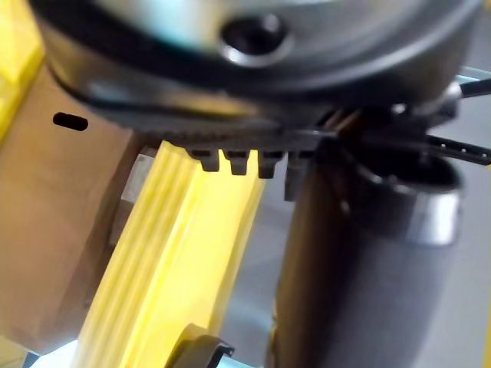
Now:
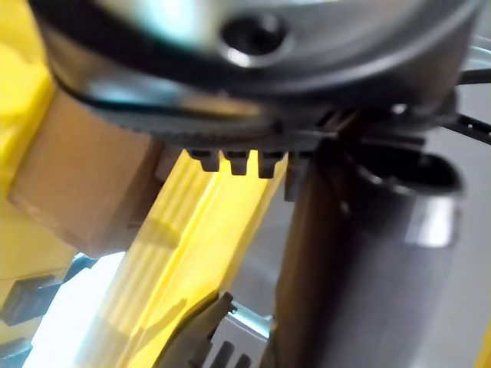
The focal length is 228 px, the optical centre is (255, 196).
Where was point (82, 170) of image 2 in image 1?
[26, 255]
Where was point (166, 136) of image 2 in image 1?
on the gripper
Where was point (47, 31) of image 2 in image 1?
on the gripper
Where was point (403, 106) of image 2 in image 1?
on the gripper
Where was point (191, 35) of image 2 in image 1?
moved
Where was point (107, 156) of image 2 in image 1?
[52, 235]
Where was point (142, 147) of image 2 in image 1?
[91, 221]
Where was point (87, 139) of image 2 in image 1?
[30, 220]
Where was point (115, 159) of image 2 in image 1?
[62, 238]
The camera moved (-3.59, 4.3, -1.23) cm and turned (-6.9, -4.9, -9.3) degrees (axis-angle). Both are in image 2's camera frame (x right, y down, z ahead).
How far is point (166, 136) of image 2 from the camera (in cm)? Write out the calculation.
In image 1: it moves with the camera, so can't triangulate
Depth by eye ≈ 6.5 cm
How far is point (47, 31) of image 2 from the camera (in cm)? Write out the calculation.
In image 1: it moves with the camera, so can't triangulate
Depth by eye ≈ 4.3 cm
